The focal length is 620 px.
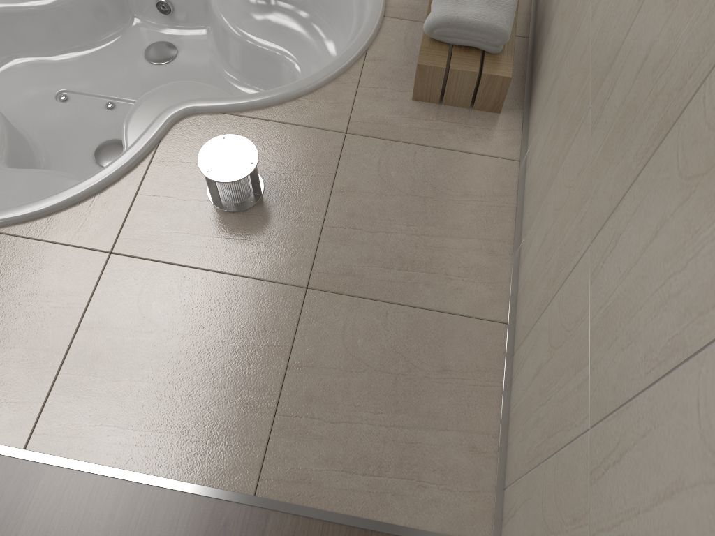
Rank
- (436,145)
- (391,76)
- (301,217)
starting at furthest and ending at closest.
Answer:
(391,76)
(436,145)
(301,217)

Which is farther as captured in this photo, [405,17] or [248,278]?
[405,17]

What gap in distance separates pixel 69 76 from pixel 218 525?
86.6 inches

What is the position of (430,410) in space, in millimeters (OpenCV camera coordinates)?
(162, 315, 1372)

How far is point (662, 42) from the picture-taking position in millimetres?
836

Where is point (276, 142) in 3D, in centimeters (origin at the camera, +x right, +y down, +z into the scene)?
(-22, -35, 172)

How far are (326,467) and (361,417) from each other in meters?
0.13

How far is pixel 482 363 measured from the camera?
4.68ft

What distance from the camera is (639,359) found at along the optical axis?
0.73m

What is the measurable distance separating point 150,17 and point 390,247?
1955mm

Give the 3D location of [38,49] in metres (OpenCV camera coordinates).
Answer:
(-1.39, -0.96, 2.71)

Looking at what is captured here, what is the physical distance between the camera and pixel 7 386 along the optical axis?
137cm

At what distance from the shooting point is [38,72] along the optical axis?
8.83 ft

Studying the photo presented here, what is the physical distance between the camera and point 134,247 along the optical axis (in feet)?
5.09

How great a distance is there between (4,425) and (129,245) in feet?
1.61

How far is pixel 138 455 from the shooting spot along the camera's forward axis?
51.5 inches

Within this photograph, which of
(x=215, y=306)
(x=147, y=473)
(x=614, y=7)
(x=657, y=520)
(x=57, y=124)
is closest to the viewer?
(x=657, y=520)

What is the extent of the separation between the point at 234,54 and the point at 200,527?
198 centimetres

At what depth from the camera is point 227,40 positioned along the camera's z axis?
258 centimetres

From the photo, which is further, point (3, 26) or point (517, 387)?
point (3, 26)

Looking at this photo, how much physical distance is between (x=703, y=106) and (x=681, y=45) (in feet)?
0.44

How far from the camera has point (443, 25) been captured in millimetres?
1667

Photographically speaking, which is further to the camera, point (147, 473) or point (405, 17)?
point (405, 17)
